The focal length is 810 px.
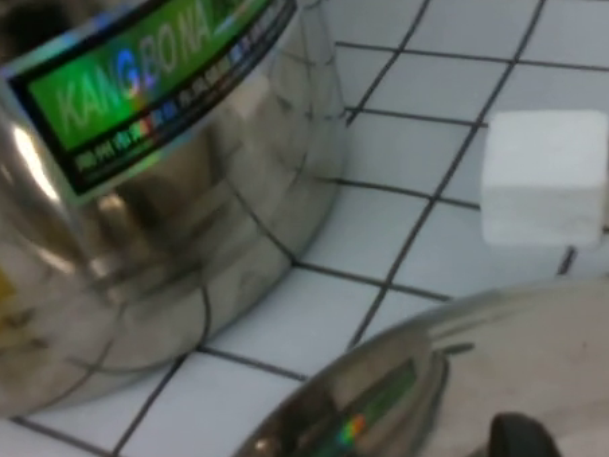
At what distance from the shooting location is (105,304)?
222mm

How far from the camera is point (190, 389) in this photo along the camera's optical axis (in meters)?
0.249

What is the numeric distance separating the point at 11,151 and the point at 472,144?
0.177 metres

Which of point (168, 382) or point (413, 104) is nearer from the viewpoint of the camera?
point (168, 382)

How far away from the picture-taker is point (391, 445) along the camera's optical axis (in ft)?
0.554

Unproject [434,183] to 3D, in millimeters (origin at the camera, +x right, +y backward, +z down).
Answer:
(48, -296, -16)

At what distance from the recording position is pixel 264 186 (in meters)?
0.238

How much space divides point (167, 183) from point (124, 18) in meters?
0.046

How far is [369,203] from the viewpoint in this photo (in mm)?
294

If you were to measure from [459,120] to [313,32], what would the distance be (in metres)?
0.095

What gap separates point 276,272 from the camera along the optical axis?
261 millimetres

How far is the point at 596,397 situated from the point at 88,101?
0.418 feet

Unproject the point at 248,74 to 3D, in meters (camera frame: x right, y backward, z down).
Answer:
(-0.015, -0.219, -0.041)

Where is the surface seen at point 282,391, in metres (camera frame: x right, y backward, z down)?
(-0.006, -0.240, 0.048)

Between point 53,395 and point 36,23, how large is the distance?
0.386ft

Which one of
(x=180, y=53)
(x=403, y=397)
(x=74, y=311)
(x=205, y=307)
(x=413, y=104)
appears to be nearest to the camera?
(x=403, y=397)

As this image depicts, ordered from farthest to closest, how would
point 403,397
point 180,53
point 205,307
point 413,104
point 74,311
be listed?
point 413,104
point 205,307
point 74,311
point 180,53
point 403,397

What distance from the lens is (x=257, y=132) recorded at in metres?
0.228

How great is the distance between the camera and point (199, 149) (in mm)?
213

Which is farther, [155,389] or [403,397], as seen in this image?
[155,389]

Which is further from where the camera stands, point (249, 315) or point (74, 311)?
point (249, 315)

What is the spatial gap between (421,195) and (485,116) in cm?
5.0

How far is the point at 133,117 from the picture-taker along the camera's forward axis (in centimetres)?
19.7
